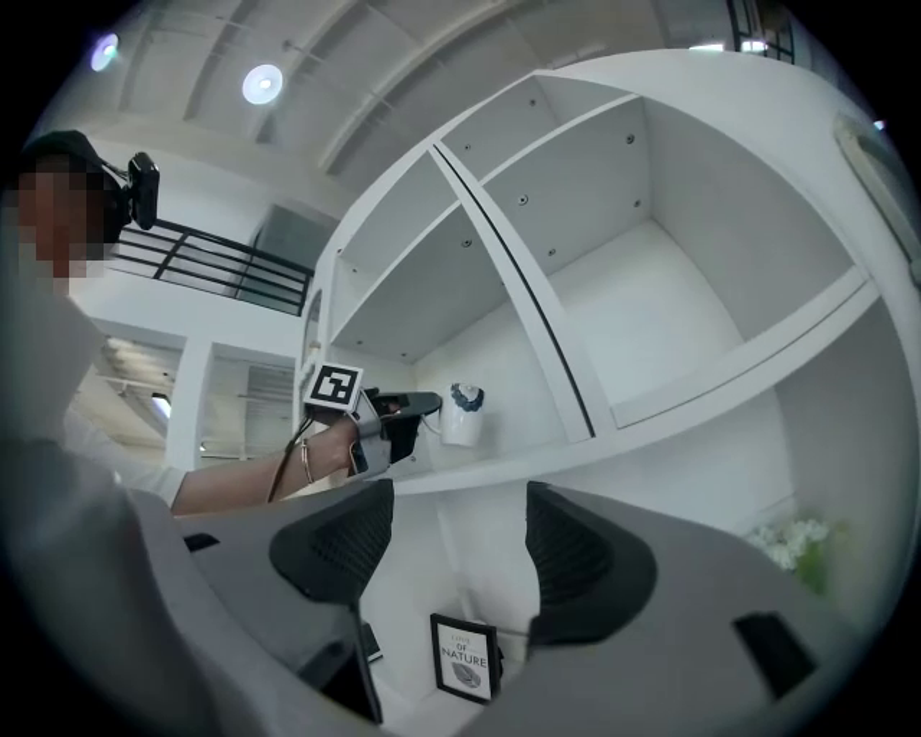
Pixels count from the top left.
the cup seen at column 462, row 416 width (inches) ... 2.6
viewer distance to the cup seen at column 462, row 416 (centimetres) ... 32.3
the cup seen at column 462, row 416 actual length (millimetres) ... 95
